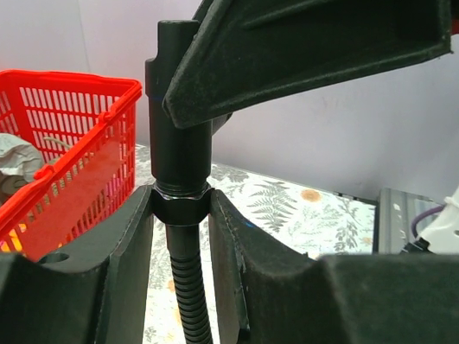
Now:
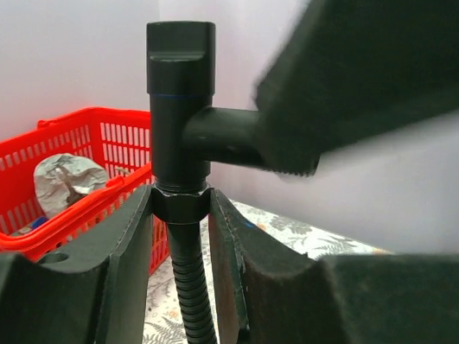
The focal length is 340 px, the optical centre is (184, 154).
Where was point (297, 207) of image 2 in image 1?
[234, 154]
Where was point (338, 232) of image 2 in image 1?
[270, 174]
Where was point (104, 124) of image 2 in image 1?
[24, 88]
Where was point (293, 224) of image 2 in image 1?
[231, 172]
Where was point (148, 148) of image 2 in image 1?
[77, 112]
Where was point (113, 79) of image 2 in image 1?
[26, 34]
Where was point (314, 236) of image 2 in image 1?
[250, 182]
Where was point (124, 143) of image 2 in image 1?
[50, 109]
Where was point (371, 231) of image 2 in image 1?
[301, 171]
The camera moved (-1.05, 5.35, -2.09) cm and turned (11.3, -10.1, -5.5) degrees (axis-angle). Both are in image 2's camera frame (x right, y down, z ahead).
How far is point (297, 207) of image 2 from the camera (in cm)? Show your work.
In image 1: (234, 154)
Lens distortion: small
Corrected for the turn = (234, 154) rotated by (-11.3, 10.1, 5.5) degrees = (296, 232)
Disparity in y = 232 - 207 = 25 px
Pixels from centre = 232 - 154 = 78 px
Depth = (focal length * move down - pixels from centre * move ahead) / disparity = (340 * 5.35 - 78 * (-2.09)) / 25 = (1819 - (-163.02)) / 25 = 1982.02 / 25 = 79.3 cm
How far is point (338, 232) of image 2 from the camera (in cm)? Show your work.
In image 1: (270, 174)
Lens distortion: small
Corrected for the turn = (270, 174) rotated by (-11.3, 10.1, 5.5) degrees = (336, 259)
Disparity in y = 259 - 232 = 27 px
Pixels from centre = 259 - 154 = 105 px
Depth = (focal length * move down - pixels from centre * move ahead) / disparity = (340 * 5.35 - 105 * (-2.09)) / 27 = (1819 - (-219.45)) / 27 = 2038.45 / 27 = 75.5 cm
